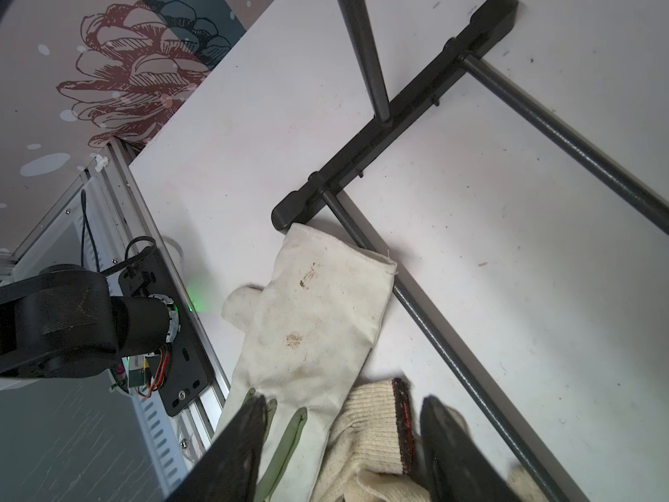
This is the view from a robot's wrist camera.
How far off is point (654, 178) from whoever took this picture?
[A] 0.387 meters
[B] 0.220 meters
[B] 0.220 meters
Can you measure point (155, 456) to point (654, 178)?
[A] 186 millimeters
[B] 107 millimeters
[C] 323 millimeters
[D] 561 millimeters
[D] 561 millimeters
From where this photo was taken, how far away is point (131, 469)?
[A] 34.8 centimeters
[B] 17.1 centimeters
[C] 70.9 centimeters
[A] 34.8 centimeters
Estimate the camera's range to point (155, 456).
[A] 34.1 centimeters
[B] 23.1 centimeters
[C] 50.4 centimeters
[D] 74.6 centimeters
[A] 34.1 centimeters
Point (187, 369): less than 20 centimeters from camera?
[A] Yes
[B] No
[B] No
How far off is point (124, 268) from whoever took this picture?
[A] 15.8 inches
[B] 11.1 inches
[A] 15.8 inches
